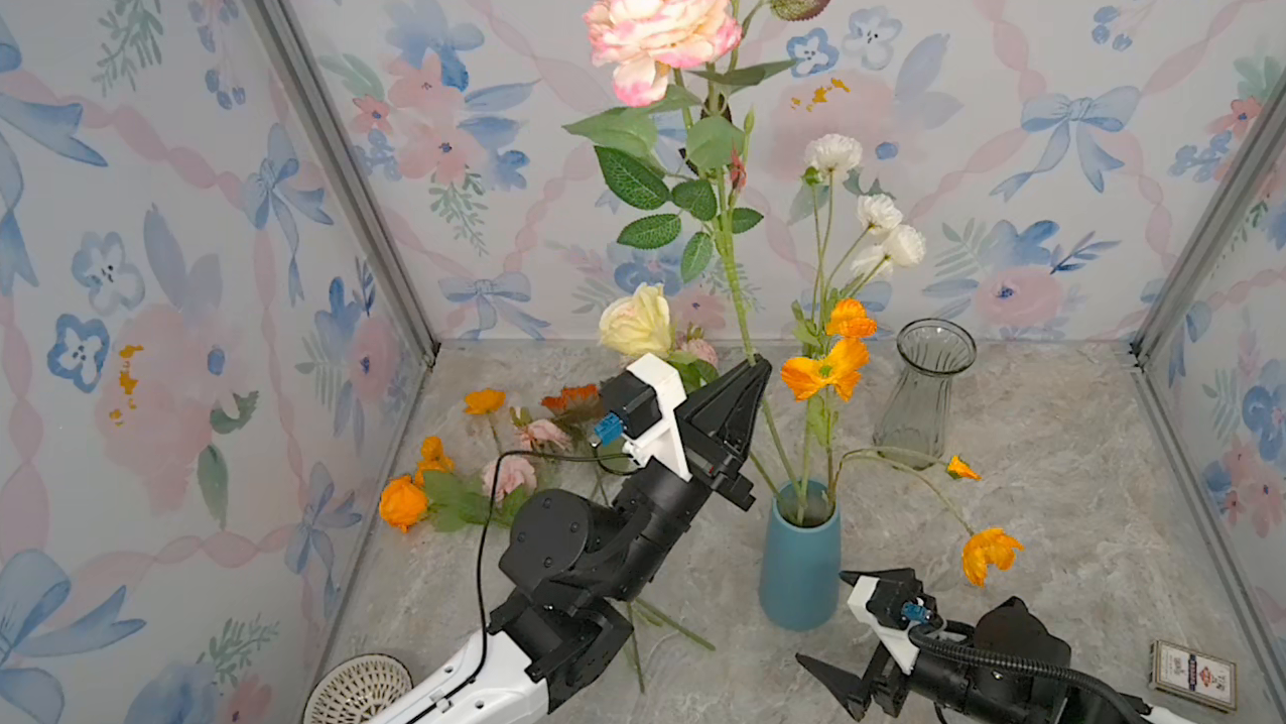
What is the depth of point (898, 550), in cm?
99.9
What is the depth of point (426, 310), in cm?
122.2
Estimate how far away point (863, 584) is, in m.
0.647
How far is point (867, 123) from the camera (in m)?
0.984
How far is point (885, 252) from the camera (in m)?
0.773
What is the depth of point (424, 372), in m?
1.261
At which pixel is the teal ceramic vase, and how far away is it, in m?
(803, 531), 0.774 m
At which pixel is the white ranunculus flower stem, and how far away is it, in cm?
(878, 239), 76.9 cm
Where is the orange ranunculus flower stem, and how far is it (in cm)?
(406, 499), 99.6 cm
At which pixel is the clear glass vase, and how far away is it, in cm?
(911, 427), 111.4 cm
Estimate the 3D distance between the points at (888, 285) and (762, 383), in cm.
68.4
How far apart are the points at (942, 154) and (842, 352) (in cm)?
50.8
